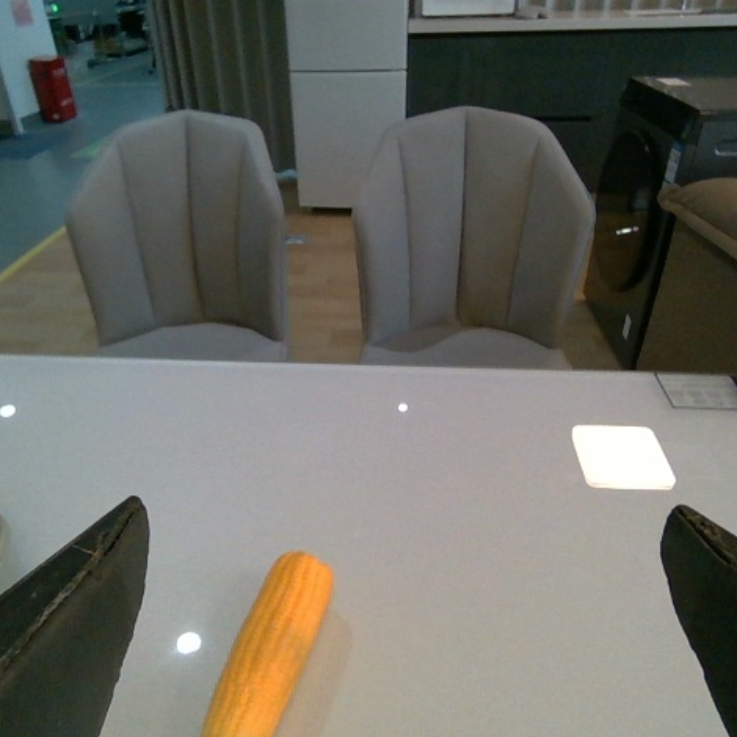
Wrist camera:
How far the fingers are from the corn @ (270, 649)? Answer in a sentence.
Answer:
Distance from the claw tips to the corn @ (270, 649) is estimated at 351mm.
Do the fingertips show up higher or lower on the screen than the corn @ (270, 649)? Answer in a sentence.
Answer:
In the picture, the fingertips appear higher than the corn @ (270, 649).
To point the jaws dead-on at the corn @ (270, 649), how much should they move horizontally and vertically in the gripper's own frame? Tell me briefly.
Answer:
The gripper should go 63mm left and 287mm down.
